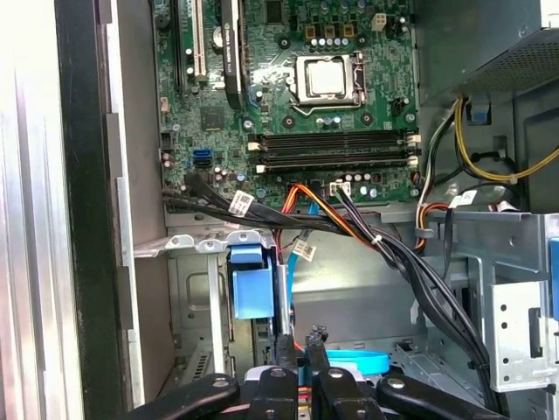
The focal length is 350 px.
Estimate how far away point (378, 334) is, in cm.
35.4
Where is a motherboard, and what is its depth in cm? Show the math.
Location: (284, 94)
Endpoints: (160, 104), (415, 104)
Apparent size = 415 - 160 = 255 px
True size: about 24.4 cm
Distance = focal length * true size / apparent size = 350 * 24.4 / 255 = 33.5 cm
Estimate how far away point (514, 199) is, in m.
0.296
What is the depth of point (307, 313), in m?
0.350
